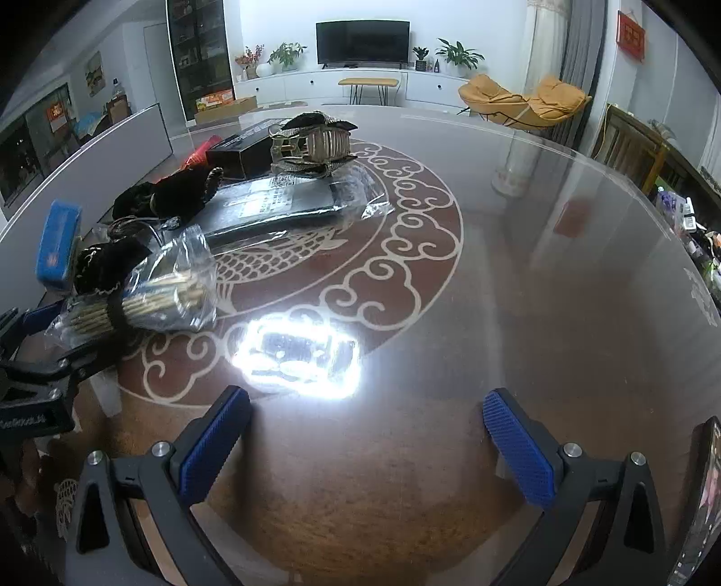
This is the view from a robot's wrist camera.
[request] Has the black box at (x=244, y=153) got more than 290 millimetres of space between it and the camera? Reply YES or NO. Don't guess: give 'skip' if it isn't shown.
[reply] NO
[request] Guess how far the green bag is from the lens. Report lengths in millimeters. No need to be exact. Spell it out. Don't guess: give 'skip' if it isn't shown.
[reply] skip
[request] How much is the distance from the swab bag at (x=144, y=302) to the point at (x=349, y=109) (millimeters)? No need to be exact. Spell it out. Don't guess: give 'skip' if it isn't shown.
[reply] four hundred forty-nine millimetres
